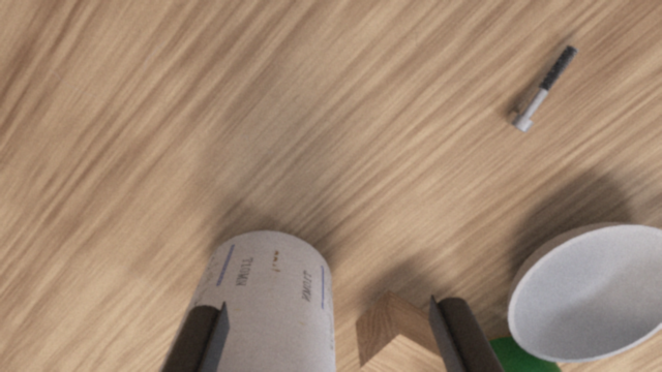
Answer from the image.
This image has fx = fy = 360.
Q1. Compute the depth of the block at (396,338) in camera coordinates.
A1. 7.6 inches

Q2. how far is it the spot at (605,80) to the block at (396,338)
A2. 6.4 inches

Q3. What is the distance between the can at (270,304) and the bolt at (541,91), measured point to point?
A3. 6.0 inches

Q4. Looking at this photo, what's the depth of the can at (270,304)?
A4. 5.9 inches

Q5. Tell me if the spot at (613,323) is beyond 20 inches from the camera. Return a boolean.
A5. false

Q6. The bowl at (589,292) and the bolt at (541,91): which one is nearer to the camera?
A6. the bolt

